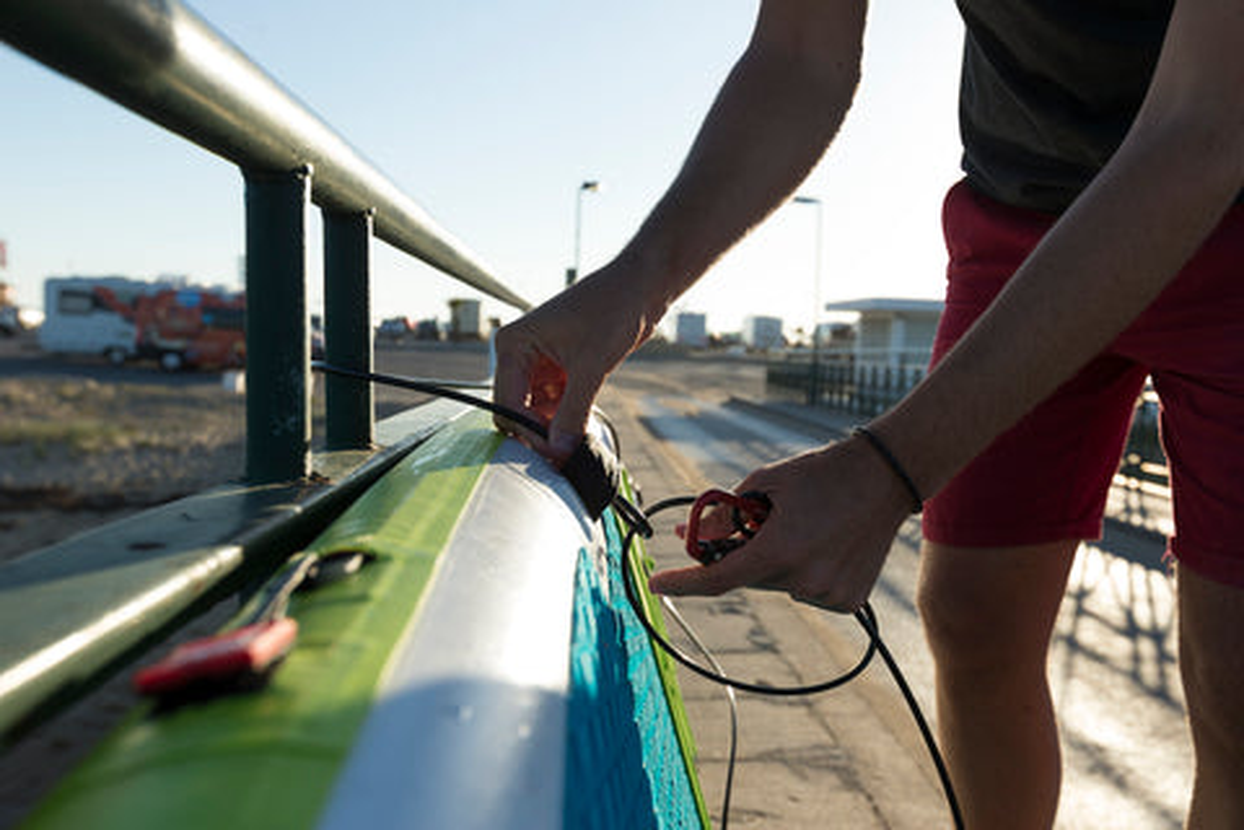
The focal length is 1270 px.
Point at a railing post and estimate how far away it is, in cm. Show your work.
Position in the image: (278, 328)
Endpoints: (276, 175), (278, 481)
Size in the image = √((278 − 276)² + (481 − 175)²) = 306 px
Real size ≈ 25.0 cm
Depth = focal length × real size ÷ size in the image = 1270 × 25.0 ÷ 306 = 103.8 cm
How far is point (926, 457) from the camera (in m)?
0.930
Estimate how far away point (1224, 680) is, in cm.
108.8
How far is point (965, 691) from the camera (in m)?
1.408
